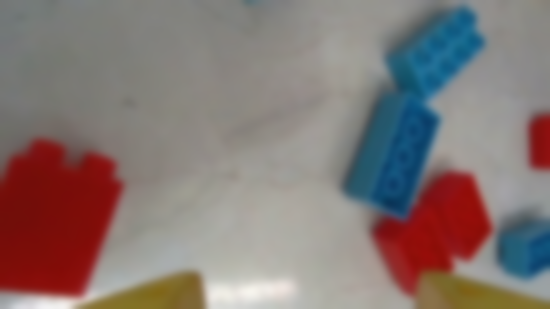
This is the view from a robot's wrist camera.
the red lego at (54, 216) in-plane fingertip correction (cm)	left 8; up 0
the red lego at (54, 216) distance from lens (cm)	11
